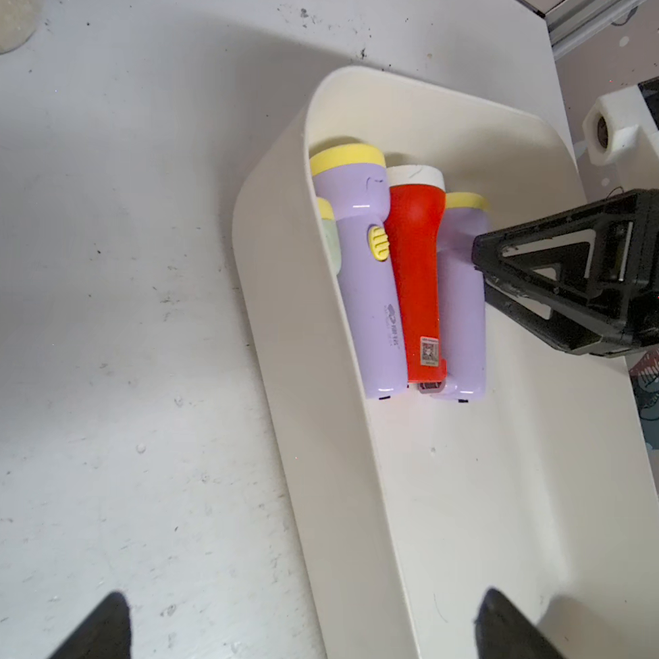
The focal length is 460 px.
Q: how far are the fingertips from the red flashlight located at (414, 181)?
0.219 m.

